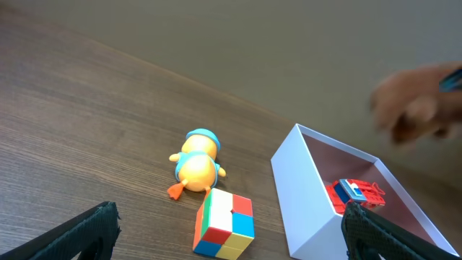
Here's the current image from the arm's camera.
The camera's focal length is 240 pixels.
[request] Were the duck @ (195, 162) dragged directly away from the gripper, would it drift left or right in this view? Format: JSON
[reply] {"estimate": "left"}
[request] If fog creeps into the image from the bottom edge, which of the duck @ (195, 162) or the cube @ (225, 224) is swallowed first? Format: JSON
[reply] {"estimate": "the cube"}
